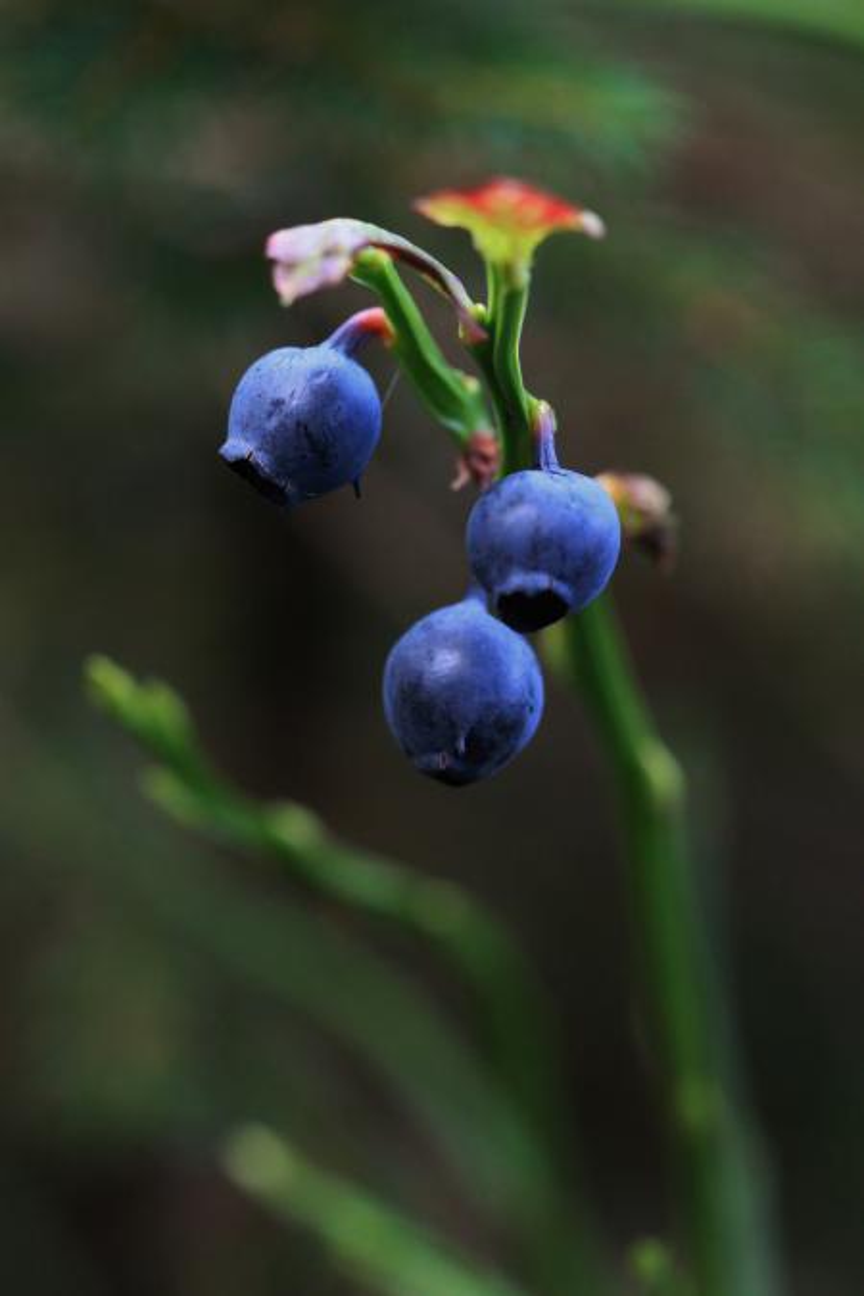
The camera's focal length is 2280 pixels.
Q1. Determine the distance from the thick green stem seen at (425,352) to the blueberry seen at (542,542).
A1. 0.7 inches

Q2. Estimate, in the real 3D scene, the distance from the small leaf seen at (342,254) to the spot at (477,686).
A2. 0.9 inches

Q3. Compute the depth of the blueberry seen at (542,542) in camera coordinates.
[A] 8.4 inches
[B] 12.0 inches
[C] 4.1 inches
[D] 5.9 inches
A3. C

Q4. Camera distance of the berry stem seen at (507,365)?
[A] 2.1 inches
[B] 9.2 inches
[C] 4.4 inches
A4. C

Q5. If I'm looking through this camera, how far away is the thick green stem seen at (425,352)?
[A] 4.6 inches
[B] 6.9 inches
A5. A

